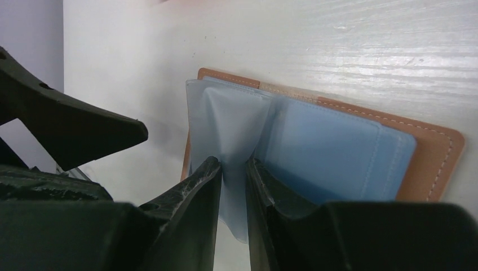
the translucent pocket leaf at pixel <226, 124> forward offset from the gripper tips along the gripper's axis = 22 mm
the translucent pocket leaf at pixel <226, 124> sideways correction = left: 4 mm
